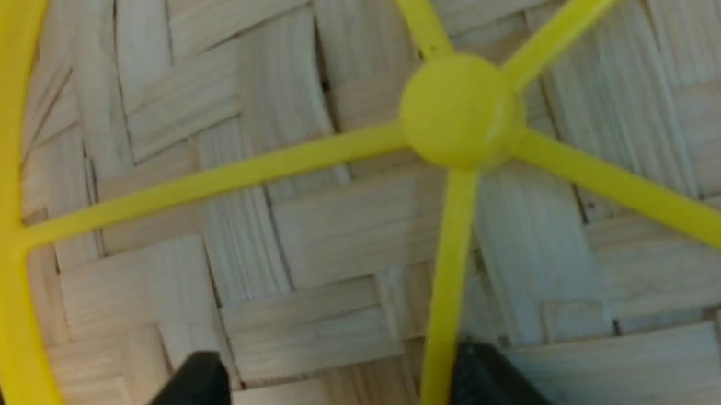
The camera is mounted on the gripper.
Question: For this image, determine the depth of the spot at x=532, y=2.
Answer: 11.3 cm

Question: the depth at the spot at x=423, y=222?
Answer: 12.1 cm

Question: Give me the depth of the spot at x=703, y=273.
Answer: 10.4 cm

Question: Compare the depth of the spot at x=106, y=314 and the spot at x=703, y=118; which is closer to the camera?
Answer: The spot at x=703, y=118

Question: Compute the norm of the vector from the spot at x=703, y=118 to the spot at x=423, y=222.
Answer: 3.9 cm

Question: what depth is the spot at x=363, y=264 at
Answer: 12.4 cm

